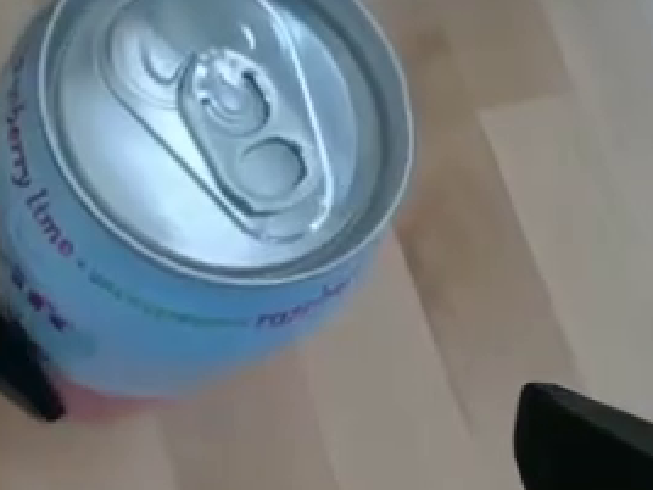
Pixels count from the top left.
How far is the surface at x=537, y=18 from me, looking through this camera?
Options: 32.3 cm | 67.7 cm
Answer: 32.3 cm
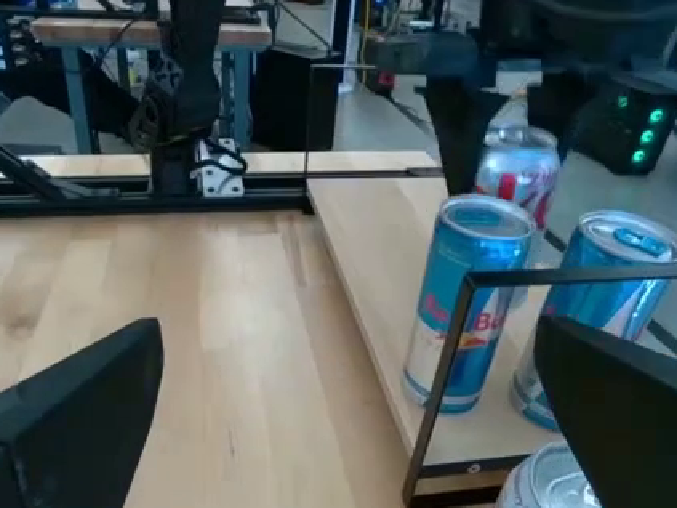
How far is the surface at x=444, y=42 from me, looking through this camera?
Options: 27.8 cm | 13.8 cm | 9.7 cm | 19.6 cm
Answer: 27.8 cm
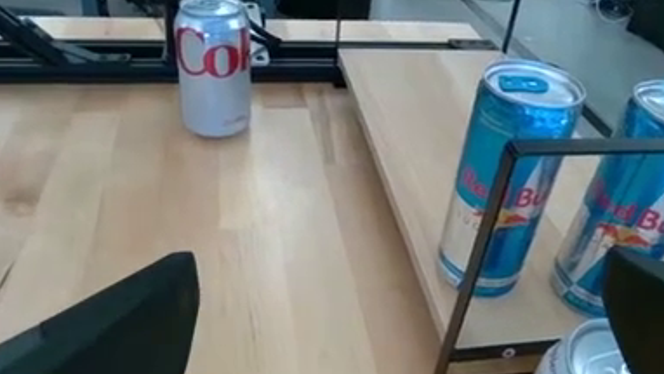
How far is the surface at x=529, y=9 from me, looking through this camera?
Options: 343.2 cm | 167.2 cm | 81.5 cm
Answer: 343.2 cm
